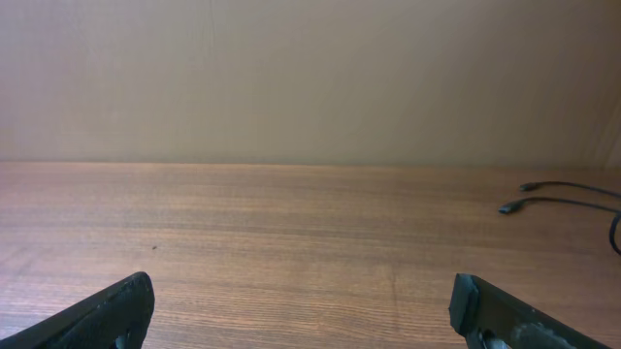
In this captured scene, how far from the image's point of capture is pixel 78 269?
1.234 feet

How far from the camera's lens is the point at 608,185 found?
53.3cm

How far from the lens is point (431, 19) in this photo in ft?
1.722

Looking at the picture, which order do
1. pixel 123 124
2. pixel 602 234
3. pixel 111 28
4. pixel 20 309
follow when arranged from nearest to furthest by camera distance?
pixel 20 309, pixel 602 234, pixel 111 28, pixel 123 124

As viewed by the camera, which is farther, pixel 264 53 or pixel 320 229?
pixel 264 53

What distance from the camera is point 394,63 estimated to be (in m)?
0.560

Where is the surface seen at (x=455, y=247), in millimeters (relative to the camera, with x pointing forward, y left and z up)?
(398, -188, -94)

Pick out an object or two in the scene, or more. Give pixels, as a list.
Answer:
- cables (512, 206)

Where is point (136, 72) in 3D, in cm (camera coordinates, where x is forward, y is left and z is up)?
(60.4, 33.0, 19.7)

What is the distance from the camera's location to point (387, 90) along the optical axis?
0.581 meters

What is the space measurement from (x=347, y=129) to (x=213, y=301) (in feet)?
1.337

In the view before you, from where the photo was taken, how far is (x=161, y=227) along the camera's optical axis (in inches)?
17.88

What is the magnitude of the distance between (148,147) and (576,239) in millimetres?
753

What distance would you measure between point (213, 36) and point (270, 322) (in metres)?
0.489

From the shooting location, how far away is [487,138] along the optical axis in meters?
0.605

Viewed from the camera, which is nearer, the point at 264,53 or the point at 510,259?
the point at 510,259

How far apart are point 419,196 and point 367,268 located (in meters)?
0.201

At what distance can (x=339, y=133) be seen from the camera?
62.5cm
